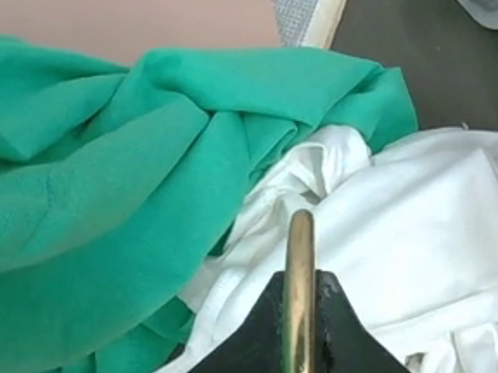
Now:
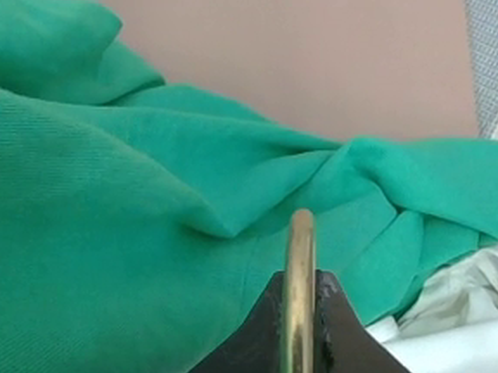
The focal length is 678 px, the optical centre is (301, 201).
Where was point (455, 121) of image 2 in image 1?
[257, 39]
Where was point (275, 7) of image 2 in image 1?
out of view
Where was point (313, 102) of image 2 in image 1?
[104, 35]
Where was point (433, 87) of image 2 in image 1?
[229, 7]
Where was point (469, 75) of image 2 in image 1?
out of view
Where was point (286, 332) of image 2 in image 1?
on the gripper
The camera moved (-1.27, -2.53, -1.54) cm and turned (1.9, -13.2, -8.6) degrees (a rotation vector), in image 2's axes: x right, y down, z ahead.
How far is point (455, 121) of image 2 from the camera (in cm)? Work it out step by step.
In image 1: (257, 39)
Lens distortion: small
Without the rotation = (257, 39) rotated by (-1.9, 13.2, 8.6) degrees = (437, 67)
Shift in y = 67 - 121 = -54 px
Pixels from centre = 67 - 201 = -134 px
Depth = (focal length × move down - pixels from centre × move ahead) / shift = (678 × (-2.53) - (-134) × (-1.54)) / (-54) = (-1715.34 - 206.36) / (-54) = -1921.7 / (-54) = 35.6 cm
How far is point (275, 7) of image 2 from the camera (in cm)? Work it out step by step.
In image 1: out of view, so can't triangulate
Depth by eye ≈ 38.9 cm
